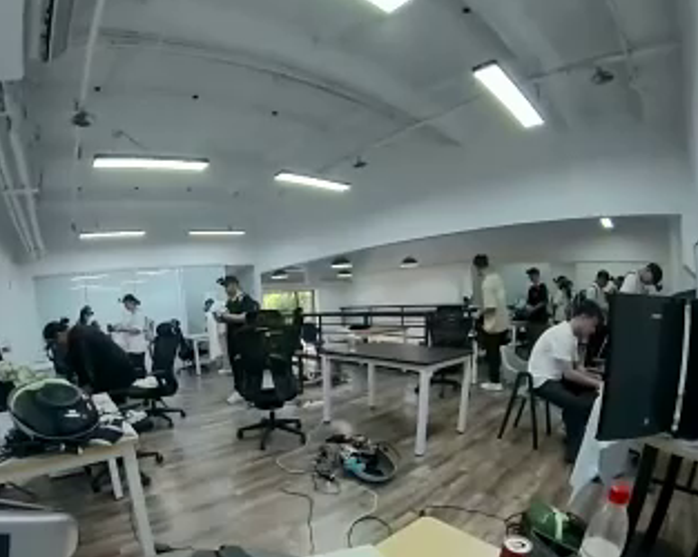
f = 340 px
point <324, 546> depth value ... 138.3 centimeters
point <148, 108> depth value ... 348.1 centimeters
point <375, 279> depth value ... 700.5 centimeters
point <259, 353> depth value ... 265.2 centimeters
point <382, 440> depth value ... 286.3 centimeters
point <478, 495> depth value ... 194.8 centimeters
